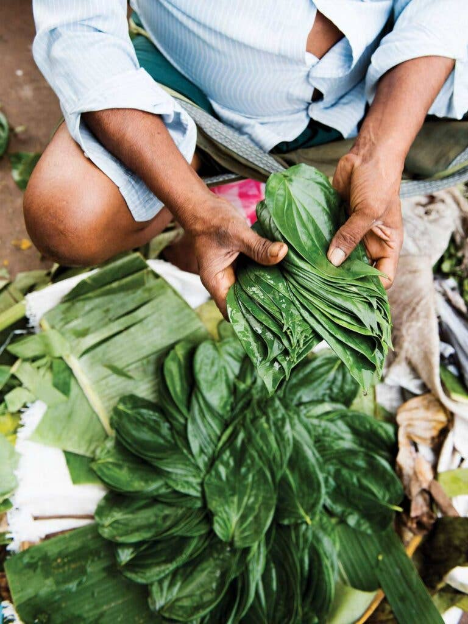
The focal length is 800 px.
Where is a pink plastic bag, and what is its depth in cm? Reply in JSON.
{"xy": [242, 196], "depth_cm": 112.4}
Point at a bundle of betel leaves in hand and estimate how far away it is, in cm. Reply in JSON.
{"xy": [308, 286], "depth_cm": 75.8}
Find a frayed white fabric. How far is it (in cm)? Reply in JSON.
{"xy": [48, 462], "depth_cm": 95.3}
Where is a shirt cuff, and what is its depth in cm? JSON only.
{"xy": [139, 100], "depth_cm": 81.9}
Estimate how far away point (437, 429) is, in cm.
100.2
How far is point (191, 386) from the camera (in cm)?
97.1
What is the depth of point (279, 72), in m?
0.890
